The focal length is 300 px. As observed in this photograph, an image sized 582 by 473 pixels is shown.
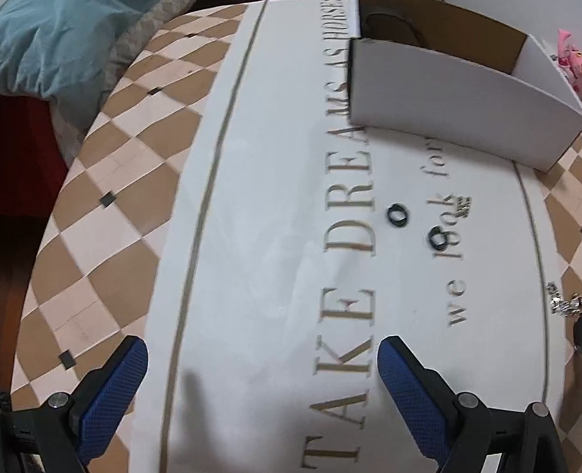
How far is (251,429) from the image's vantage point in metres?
0.12

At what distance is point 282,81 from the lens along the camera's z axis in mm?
222

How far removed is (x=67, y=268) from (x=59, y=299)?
0.02m

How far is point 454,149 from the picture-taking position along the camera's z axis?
0.18 meters

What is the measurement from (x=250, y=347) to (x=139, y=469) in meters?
0.10

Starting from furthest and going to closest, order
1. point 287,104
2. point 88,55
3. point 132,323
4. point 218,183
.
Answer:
point 88,55 → point 287,104 → point 218,183 → point 132,323

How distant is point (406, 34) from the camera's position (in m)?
0.18

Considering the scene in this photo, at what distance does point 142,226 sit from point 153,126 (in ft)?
0.31

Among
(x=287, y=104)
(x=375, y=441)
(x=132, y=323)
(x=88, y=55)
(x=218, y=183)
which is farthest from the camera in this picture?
(x=88, y=55)

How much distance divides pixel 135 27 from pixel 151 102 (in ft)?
0.91

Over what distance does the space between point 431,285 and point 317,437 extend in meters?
0.10

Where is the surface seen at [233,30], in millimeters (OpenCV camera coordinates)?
(-59, -239, 275)

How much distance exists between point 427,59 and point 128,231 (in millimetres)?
212

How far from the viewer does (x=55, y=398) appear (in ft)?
0.18

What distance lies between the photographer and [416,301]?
143mm

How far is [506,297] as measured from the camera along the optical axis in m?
0.14

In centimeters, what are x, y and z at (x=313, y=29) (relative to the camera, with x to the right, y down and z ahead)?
(3.1, -22.2, 26.0)

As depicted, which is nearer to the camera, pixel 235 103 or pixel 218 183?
pixel 218 183

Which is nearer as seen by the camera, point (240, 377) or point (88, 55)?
point (240, 377)

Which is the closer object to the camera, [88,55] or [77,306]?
[77,306]

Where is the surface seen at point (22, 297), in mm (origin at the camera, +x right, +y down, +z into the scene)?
(-845, 181, 626)

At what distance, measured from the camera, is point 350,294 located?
148 millimetres

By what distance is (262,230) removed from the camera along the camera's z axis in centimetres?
16.6
